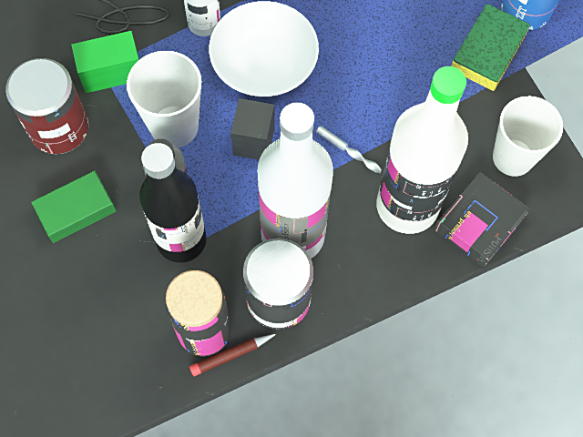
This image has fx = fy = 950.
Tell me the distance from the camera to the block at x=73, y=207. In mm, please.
Its depth is about 1105 millimeters.
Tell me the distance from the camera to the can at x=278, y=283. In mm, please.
Its depth is about 988 millimeters.
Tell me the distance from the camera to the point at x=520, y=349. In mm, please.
Its depth is about 1701 millimeters.
